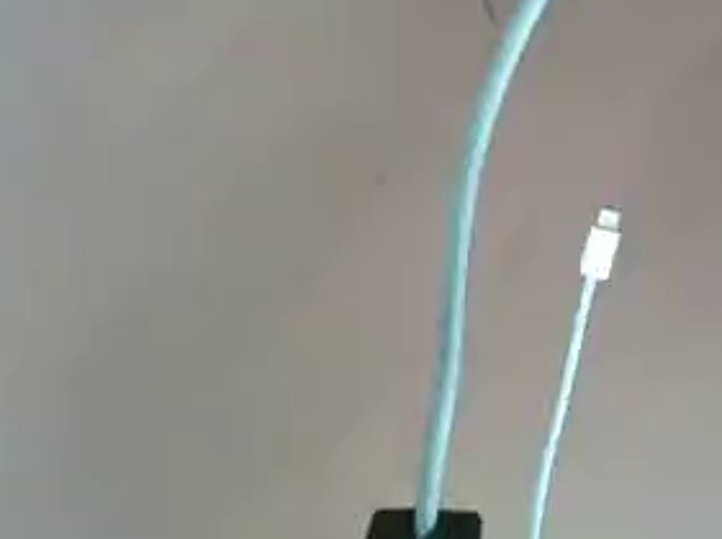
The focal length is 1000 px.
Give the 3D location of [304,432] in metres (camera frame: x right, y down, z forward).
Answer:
(-0.025, 0.077, 0.482)

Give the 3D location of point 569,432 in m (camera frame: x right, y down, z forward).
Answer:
(0.103, 0.081, 0.487)

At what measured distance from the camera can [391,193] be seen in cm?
41.8

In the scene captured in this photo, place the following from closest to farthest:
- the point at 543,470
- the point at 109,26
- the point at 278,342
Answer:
the point at 109,26, the point at 278,342, the point at 543,470

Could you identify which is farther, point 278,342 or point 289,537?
point 289,537

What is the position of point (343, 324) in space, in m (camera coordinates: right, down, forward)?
(-0.007, 0.024, 0.451)

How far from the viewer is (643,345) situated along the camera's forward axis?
460 millimetres

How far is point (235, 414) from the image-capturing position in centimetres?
47.6

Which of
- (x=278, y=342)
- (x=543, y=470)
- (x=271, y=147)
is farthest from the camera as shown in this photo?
(x=543, y=470)

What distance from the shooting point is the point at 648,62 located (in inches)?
15.27

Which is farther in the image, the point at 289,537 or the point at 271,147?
the point at 289,537

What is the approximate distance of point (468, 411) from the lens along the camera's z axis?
479mm

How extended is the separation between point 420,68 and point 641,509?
0.271 m

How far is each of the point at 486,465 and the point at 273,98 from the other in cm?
21.6

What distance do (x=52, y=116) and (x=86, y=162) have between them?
0.072ft

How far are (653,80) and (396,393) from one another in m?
0.186

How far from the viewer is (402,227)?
1.397 feet

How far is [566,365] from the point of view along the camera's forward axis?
1.528 ft

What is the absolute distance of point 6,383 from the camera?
0.465 metres

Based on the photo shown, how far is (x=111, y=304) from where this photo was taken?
17.48 inches

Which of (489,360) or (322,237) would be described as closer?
(322,237)

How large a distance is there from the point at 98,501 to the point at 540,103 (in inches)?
11.28
